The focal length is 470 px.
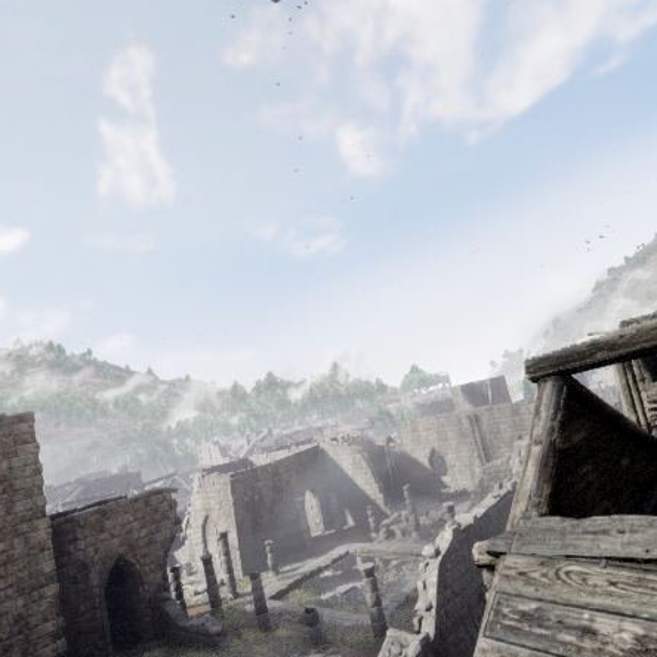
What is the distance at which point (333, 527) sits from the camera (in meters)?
39.5

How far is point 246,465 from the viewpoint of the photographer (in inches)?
1835

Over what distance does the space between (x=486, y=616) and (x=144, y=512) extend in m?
21.1

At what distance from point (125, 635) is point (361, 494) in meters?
20.0

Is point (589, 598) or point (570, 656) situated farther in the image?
point (589, 598)

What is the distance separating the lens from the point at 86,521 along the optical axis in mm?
20369

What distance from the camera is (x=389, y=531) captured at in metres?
33.2

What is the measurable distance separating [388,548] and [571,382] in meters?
26.3

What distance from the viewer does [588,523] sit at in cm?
475

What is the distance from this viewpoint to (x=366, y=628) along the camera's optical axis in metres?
20.4

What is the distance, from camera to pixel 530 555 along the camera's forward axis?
4.93 m

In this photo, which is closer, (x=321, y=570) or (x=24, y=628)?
(x=24, y=628)

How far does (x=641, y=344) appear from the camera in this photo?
642 cm

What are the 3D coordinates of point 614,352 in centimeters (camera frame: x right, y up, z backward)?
(404, -37, -668)

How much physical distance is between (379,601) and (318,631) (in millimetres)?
3714

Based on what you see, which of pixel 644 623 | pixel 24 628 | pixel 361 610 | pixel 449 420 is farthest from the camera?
pixel 449 420

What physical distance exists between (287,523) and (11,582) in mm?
21835

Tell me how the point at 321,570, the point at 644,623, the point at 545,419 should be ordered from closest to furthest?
the point at 644,623 < the point at 545,419 < the point at 321,570

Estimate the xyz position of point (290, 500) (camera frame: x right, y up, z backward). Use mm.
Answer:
(-2977, -13791, -37196)

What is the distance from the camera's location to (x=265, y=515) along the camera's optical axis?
34.9 metres

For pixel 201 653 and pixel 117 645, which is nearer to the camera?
pixel 201 653

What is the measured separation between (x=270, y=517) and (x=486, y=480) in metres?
15.9

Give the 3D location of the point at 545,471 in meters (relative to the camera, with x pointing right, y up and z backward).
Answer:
(2.76, -1.84, -5.99)
